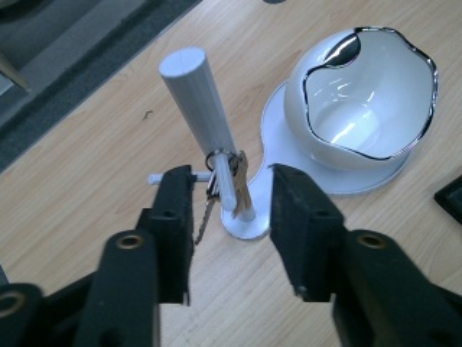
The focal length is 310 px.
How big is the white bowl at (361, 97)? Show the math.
Physical size ~ 13.5 cm
Edge pixels: (285, 99), (435, 99)
Size in pixels = 435 - 285 = 150 px
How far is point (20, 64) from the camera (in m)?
1.421
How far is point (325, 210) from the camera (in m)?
0.078
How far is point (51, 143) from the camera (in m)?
0.460
